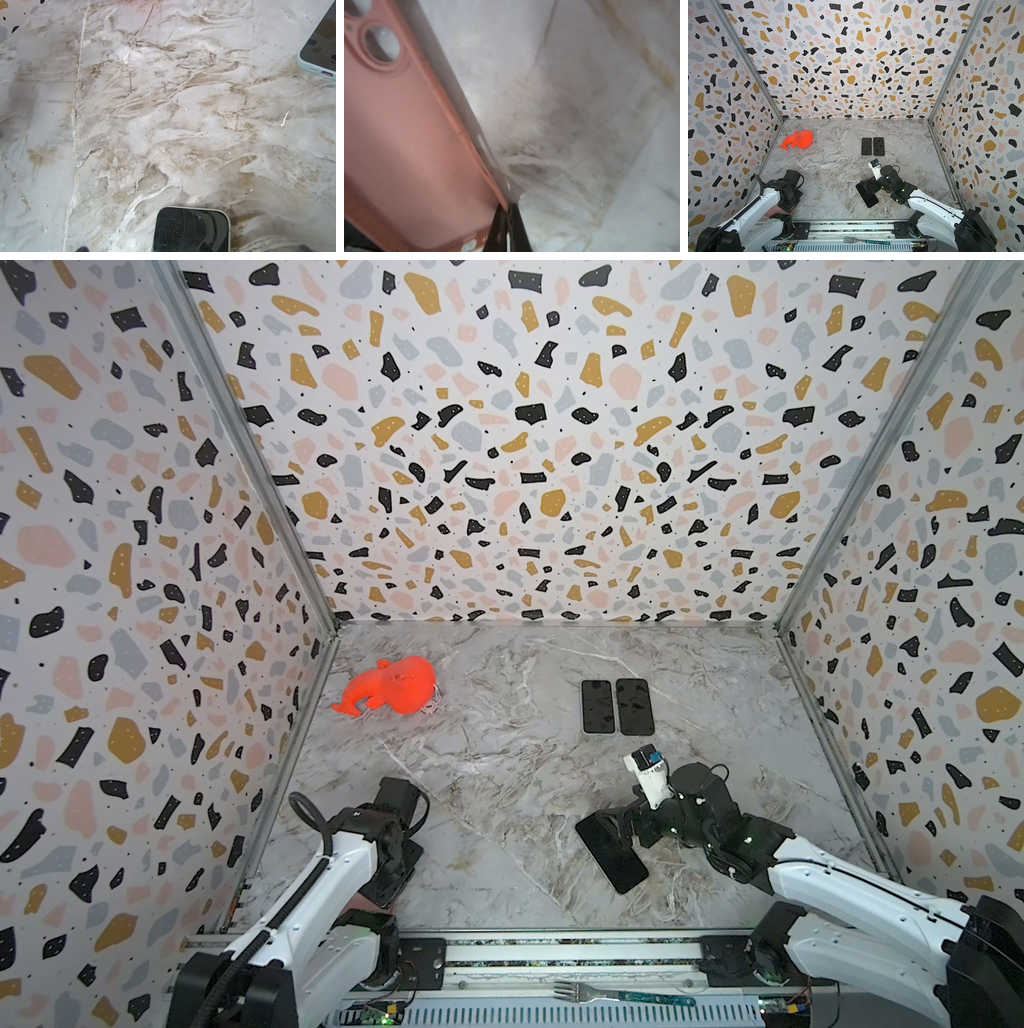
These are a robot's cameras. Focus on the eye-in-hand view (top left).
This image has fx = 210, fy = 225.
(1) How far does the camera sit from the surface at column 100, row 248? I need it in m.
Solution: 0.215 metres
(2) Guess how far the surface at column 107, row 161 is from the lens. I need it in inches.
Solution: 10.3 inches
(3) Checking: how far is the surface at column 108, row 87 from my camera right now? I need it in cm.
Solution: 32.5 centimetres
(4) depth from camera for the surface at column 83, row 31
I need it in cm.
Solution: 42.6 centimetres
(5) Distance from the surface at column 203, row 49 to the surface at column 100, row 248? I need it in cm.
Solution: 25.4 centimetres
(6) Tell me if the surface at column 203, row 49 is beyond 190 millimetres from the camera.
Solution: yes
